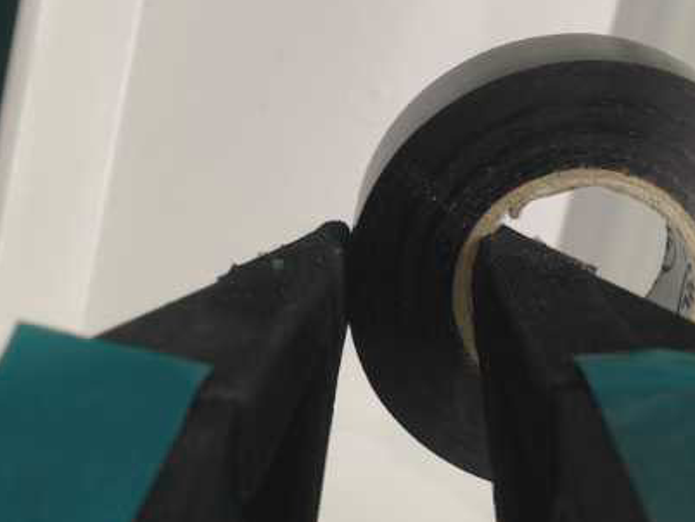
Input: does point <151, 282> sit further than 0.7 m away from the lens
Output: No.
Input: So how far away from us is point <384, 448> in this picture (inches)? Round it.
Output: 15
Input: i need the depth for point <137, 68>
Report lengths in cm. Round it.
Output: 37
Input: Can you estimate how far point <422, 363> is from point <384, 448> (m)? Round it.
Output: 0.24
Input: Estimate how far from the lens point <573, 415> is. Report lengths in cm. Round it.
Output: 9
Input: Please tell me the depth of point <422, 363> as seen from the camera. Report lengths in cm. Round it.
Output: 15
